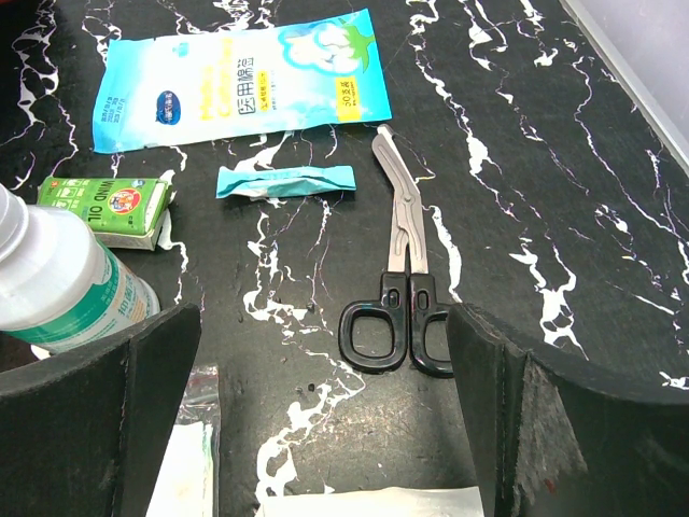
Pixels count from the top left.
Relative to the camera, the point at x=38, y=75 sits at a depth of 0.28m.
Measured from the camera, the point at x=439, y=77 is 0.27m away.
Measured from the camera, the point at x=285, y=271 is 0.21m away.
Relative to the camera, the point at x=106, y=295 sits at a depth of 0.16m.
